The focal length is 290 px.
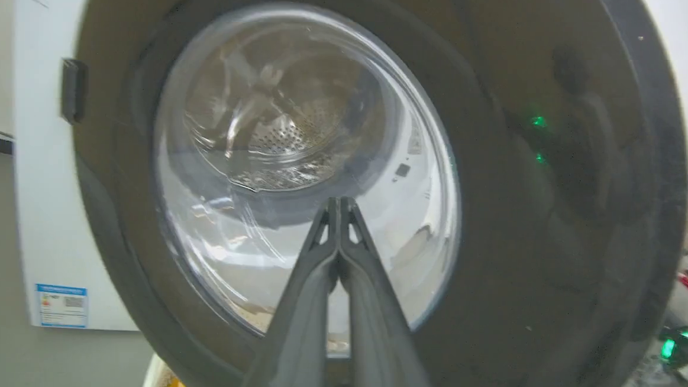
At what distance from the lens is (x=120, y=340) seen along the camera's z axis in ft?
1.700

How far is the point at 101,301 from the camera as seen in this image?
1.569ft

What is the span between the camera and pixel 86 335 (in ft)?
1.643

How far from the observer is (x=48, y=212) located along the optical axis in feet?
1.200

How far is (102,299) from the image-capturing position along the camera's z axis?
1.564ft

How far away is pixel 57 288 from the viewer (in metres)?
0.441

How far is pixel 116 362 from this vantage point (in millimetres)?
493

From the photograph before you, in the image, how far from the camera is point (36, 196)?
1.146 feet

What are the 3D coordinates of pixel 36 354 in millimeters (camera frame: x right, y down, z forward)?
(-502, 263, 444)

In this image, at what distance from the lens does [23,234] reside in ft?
1.229
